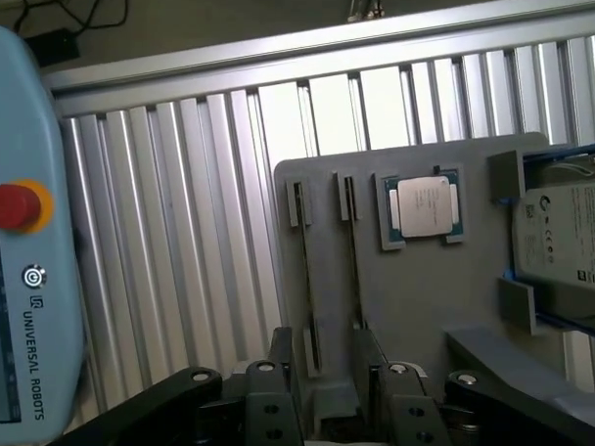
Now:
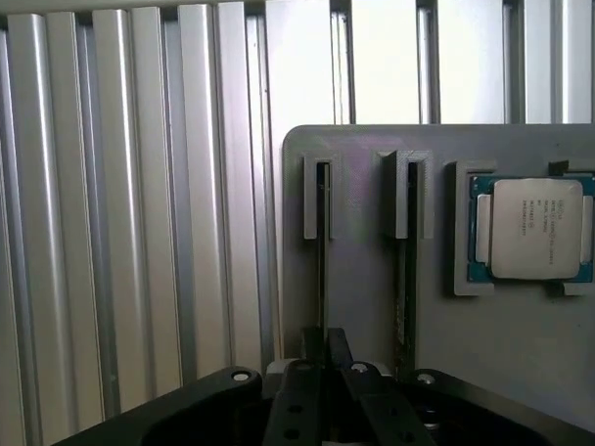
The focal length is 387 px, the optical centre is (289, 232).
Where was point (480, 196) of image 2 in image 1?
[390, 191]
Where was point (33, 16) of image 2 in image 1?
[121, 111]
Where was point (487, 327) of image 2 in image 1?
[408, 267]
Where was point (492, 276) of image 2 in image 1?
[403, 236]
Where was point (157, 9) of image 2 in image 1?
[194, 99]
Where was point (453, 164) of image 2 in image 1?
[373, 174]
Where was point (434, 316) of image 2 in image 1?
[375, 264]
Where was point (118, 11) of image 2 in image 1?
[171, 103]
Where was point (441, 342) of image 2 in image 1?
[381, 279]
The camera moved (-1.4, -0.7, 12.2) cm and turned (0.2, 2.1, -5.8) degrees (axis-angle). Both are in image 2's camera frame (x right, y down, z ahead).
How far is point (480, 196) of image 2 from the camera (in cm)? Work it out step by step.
In image 1: (390, 191)
Lens distortion: small
Without the rotation = (390, 191) rotated by (-0.2, -2.1, 5.8) degrees = (378, 202)
Disparity in x = 378 - 480 = -102 px
Pixels from centre = 378 - 289 = 89 px
Depth = (focal length * move right - pixels from centre * move ahead) / disparity = (387 * (-1.4) - 89 * 12.2) / (-102) = (-541.8 - 1085.8) / (-102) = -1627.6 / (-102) = 16.0 cm
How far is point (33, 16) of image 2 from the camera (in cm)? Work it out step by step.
In image 1: (121, 111)
Lens distortion: small
Without the rotation = (121, 111) rotated by (-0.2, -2.1, 5.8) degrees = (117, 93)
Disparity in x = 117 - 33 = 84 px
Pixels from centre = 117 - 289 = -172 px
Depth = (focal length * move right - pixels from centre * move ahead) / disparity = (387 * (-1.4) - (-172) * 12.2) / 84 = (-541.8 - (-2098.4)) / 84 = 1556.6 / 84 = 18.5 cm
